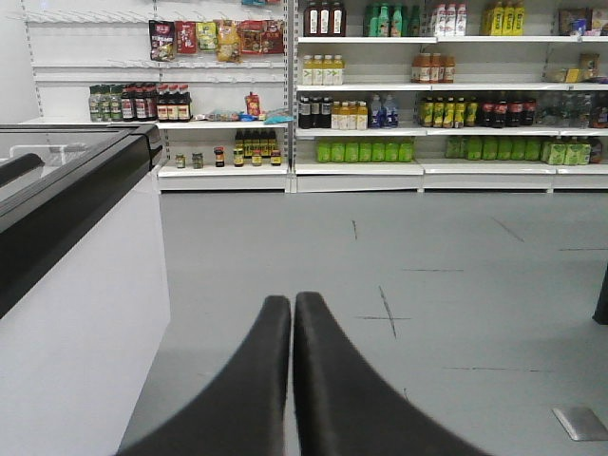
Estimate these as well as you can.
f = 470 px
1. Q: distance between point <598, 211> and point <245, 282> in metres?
2.24
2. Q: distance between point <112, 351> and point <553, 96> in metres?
3.46
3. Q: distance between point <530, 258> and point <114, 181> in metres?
2.07
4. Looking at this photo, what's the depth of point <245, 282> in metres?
2.03
